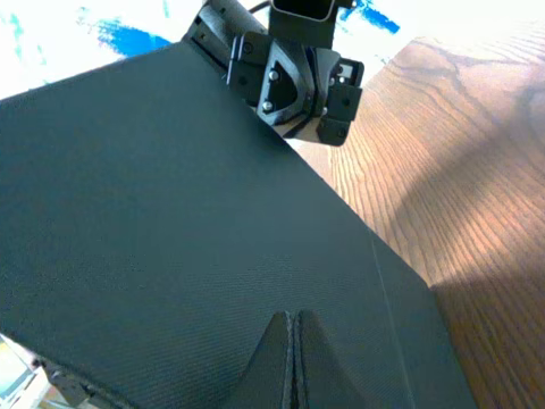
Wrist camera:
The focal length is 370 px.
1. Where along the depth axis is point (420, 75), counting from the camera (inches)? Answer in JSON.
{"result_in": 24.7}
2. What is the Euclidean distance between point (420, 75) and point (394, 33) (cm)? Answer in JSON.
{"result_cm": 44.9}
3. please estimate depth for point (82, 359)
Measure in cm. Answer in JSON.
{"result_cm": 7.4}
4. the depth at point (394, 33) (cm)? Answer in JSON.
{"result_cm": 99.4}
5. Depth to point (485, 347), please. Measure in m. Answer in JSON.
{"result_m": 0.234}
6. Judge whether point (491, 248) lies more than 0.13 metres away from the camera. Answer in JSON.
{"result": true}
